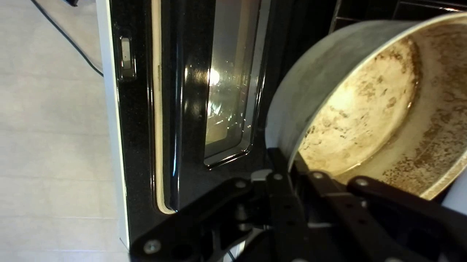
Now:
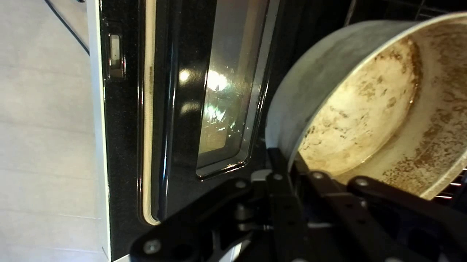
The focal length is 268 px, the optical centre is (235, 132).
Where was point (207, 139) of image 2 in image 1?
[211, 130]
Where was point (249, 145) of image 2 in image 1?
[250, 135]
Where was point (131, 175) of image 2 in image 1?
[145, 168]
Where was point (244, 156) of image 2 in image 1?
[246, 144]
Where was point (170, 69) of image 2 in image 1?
[176, 66]
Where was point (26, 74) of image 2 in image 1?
[23, 80]
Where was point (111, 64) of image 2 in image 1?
[123, 65]
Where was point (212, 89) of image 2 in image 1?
[215, 83]
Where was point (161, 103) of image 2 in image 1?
[169, 99]
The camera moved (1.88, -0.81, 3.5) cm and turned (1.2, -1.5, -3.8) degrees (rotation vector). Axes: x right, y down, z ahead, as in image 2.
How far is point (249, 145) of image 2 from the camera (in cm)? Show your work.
Match in image 1: (250, 135)
Lens distortion: small
Without the rotation = (250, 135) rotated by (-1.2, 1.5, 3.8) degrees = (257, 142)
Disparity in x = 257 - 249 = 8 px, too small to triangulate
Estimated depth ≈ 55.9 cm
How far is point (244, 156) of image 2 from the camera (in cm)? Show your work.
Match in image 1: (246, 144)
Lens distortion: small
Without the rotation = (246, 144) rotated by (-1.2, 1.5, 3.8) degrees = (252, 151)
Disparity in x = 252 - 244 = 8 px, too small to triangulate
Estimated depth ≈ 56.8 cm
